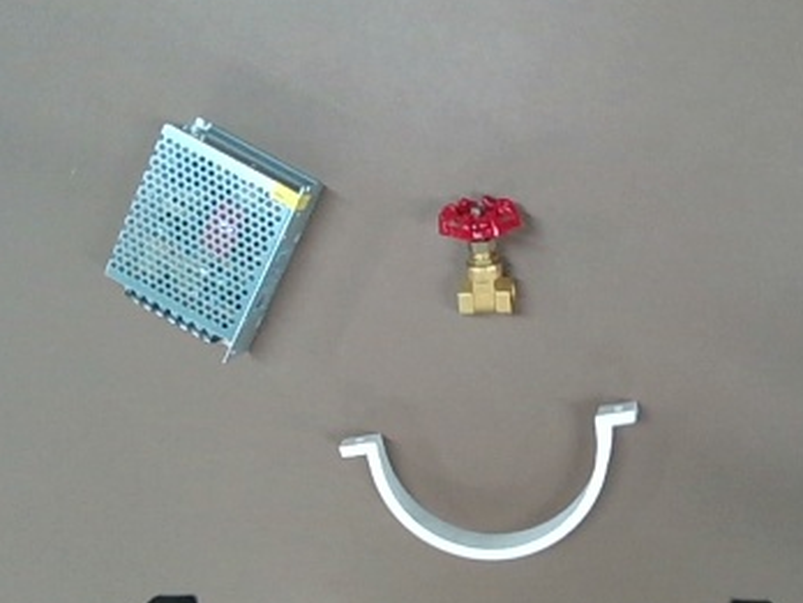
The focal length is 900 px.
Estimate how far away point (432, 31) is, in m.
0.570
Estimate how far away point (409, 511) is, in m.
0.606
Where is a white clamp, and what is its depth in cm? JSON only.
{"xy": [469, 544], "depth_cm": 60.4}
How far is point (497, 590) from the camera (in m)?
0.626
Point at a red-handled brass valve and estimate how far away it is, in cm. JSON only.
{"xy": [478, 220], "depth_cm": 54.3}
